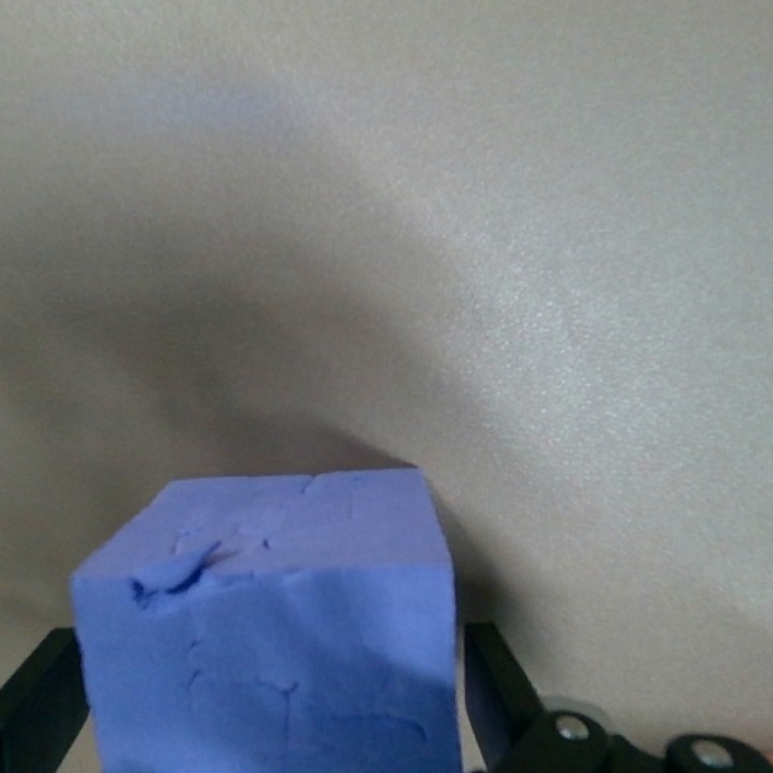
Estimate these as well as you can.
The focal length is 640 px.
Under 0.04 meters from my fingertips to the purple block? No
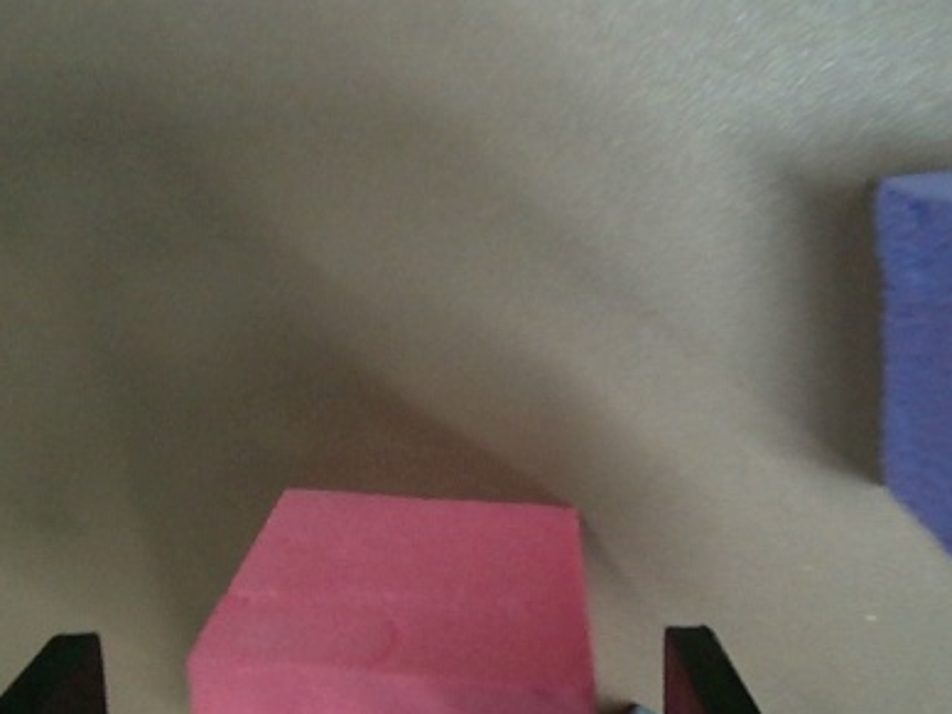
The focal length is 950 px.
Under 0.02 meters from my fingertips to the pink block? No
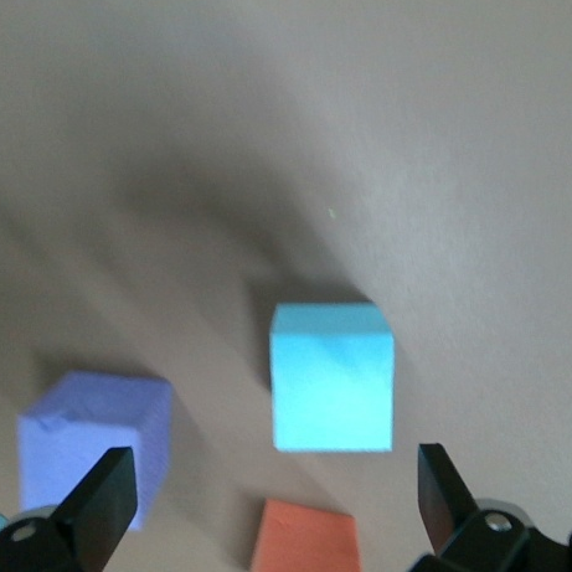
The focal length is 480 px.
Under 0.04 meters from my fingertips to the light blue block near (333,349)? No
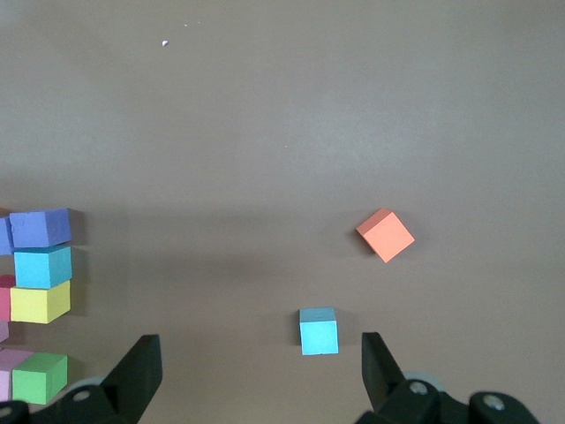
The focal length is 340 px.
Under 0.89 meters from my fingertips to the light blue block near (319,322)? Yes
